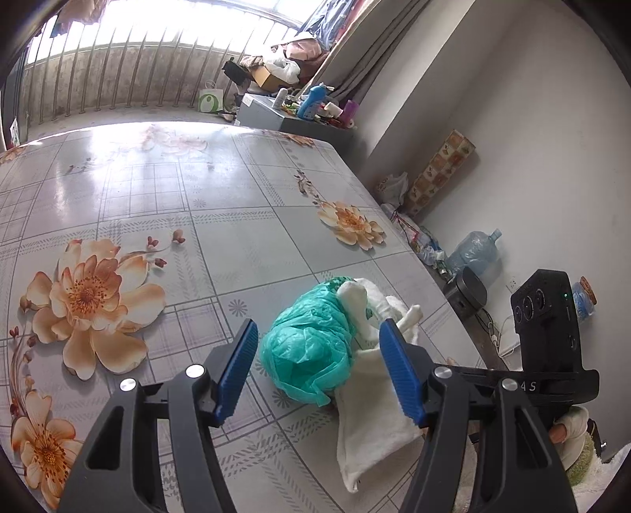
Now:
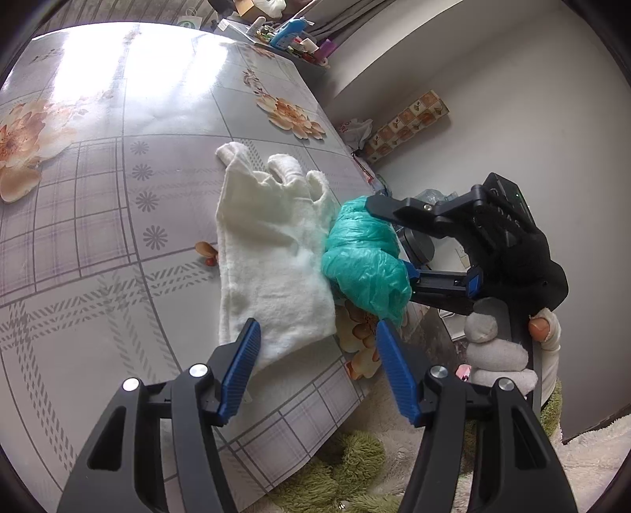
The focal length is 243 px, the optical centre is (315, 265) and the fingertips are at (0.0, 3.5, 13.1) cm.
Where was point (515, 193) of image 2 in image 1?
[563, 292]
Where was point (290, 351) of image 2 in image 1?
[391, 452]
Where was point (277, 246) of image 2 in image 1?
[381, 380]
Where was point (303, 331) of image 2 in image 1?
[400, 436]
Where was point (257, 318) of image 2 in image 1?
[367, 432]
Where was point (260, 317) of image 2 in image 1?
[369, 432]
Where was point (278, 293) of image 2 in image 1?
[382, 413]
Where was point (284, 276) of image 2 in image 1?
[386, 399]
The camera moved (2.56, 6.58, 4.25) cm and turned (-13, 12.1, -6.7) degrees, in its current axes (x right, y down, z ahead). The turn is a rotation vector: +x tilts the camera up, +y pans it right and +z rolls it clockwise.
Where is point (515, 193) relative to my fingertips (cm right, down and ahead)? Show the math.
Match in image 1: (563, 292)
Lens distortion: too large to triangulate
Estimated depth ≈ 15.1 cm
Right of the camera ≈ 17.4 cm
Down from the camera ≈ -6.3 cm
Offset = (right, down, depth) - fingertips = (17.4, -6.3, 15.1) - (0.0, 3.5, 13.1) = (17.4, -9.8, 2.0) cm
Between the fingers? no
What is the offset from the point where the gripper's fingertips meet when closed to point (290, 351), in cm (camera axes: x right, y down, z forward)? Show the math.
Match in image 1: (391, 452)
Lens distortion: too large to triangulate
Estimated depth ≈ 13.0 cm
Right of the camera ≈ -1.5 cm
Down from the camera ≈ 4.8 cm
Offset = (right, down, depth) - fingertips = (-1.5, 4.8, 13.0) - (0.0, 3.5, 13.1) = (-1.5, 1.3, -0.1) cm
Between the fingers? maybe
